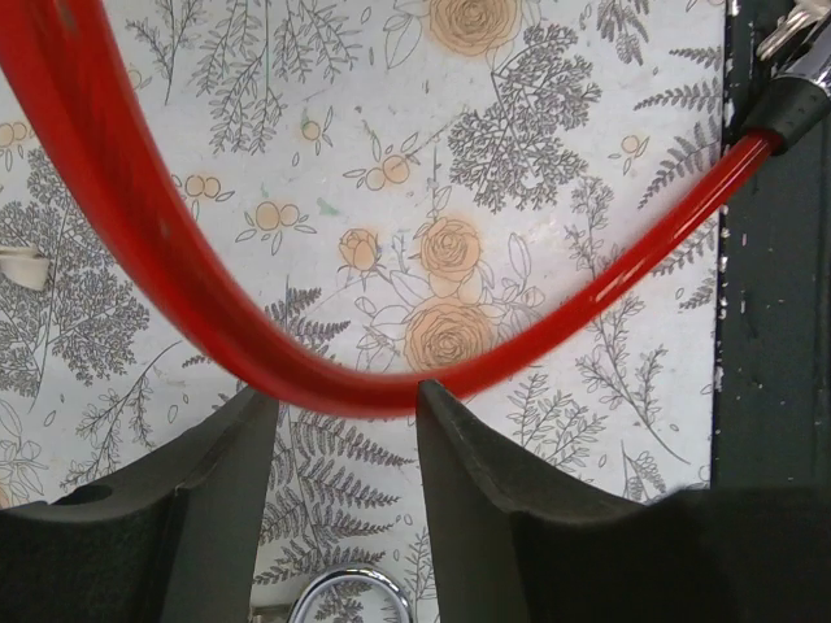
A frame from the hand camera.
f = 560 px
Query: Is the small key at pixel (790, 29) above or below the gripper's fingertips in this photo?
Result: above
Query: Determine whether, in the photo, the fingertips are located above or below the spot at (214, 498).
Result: above
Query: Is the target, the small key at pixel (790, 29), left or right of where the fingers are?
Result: right
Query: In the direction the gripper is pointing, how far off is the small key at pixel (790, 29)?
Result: roughly 16.2 centimetres
